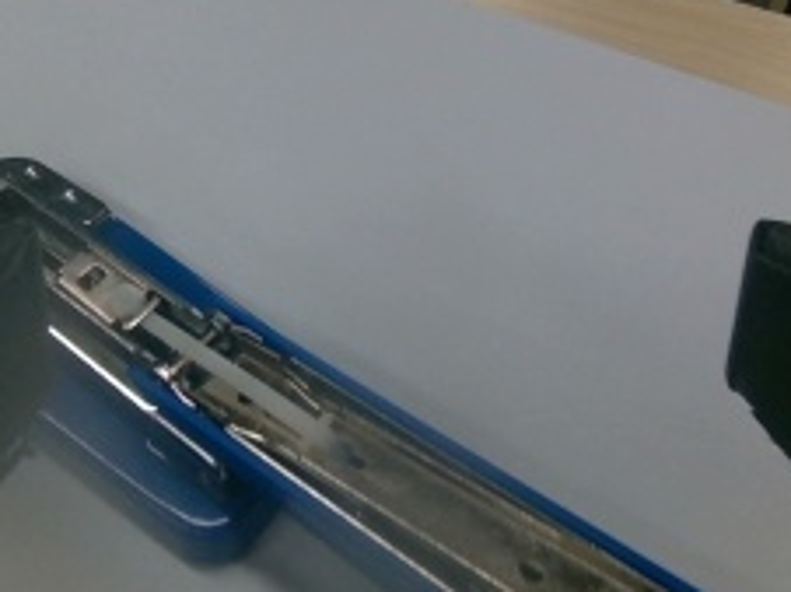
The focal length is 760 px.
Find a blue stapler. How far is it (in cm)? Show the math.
Location: (201, 418)
Opposite edges: (199, 558), (325, 364)
Size in pixels = sqrt((325 - 199)^2 + (558 - 364)^2) = 231 px
Physical size ≈ 4.6 cm
Distance = focal length * physical size / size in pixels = 760 * 4.6 / 231 = 15.1 cm
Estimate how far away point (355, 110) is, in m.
0.26
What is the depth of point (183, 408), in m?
0.15
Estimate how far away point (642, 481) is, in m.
0.16
